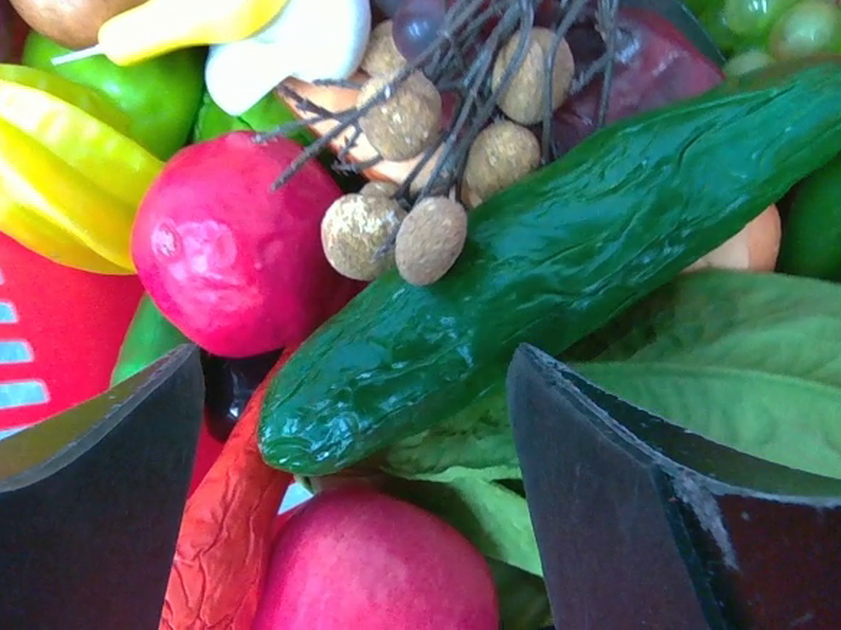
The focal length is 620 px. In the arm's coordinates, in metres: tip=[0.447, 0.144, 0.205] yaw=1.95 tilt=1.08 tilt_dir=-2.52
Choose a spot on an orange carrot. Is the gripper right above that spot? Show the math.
Orange carrot: pixel (231, 511)
Going straight down, the gripper lands at: (357, 356)
Gap right in the picture ≈ -0.042 m
Gap up in the picture ≈ -0.041 m
Picture right, in the arm's axes = (cos(yaw), sin(yaw)) = (cos(1.95), sin(1.95)) = (-0.370, 0.929)
Picture up, in the arm's axes = (-sin(yaw), cos(yaw)) = (-0.929, -0.370)
Move = gap right × picture right + gap up × picture up = -0.042 × (-0.370, 0.929) + (-0.041) × (-0.929, -0.370) = (0.054, -0.024) m
New position = tip + move = (0.447, 0.144) + (0.054, -0.024) = (0.501, 0.120) m
Distance to move = √(0.054² + (-0.024)²) = 0.059 m
Lined up (within 0.02 m)? 0.059 ≥ 0.02, so no
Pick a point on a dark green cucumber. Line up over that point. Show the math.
Dark green cucumber: pixel (586, 235)
Going straight down, the gripper lands at: (357, 356)
Gap right in the picture ≈ 0.053 m
Gap up in the picture ≈ 0.027 m
Picture right, in the arm's axes = (cos(yaw), sin(yaw)) = (cos(1.95), sin(1.95)) = (-0.370, 0.929)
Picture up, in the arm's axes = (-sin(yaw), cos(yaw)) = (-0.929, -0.370)
Move = gap right × picture right + gap up × picture up = 0.053 × (-0.370, 0.929) + 0.027 × (-0.929, -0.370) = (-0.045, 0.039) m
New position = tip + move = (0.447, 0.144) + (-0.045, 0.039) = (0.402, 0.183) m
Distance to move = √((-0.045)² + 0.039²) = 0.060 m
Lined up to begin with (within 0.02 m)? 0.060 ≥ 0.02, so no
